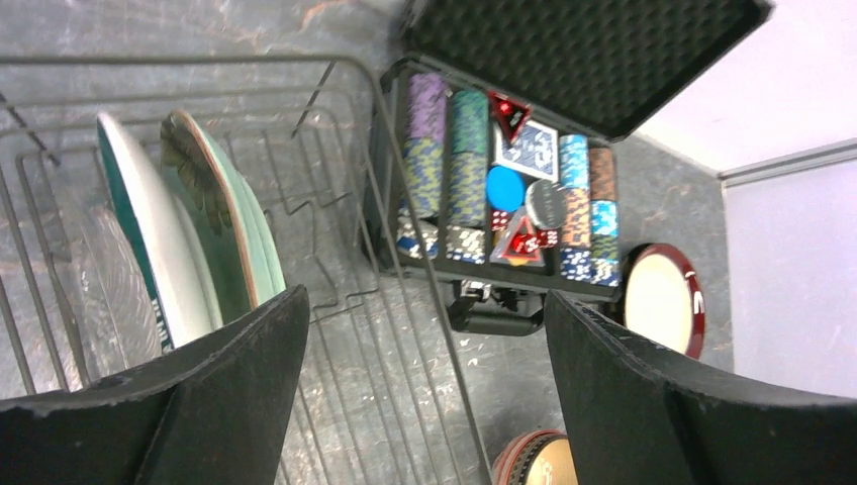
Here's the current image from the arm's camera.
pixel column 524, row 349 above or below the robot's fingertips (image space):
below
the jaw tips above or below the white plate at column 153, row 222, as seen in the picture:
below
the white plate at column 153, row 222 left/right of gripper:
left
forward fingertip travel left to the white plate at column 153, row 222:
0.05 m
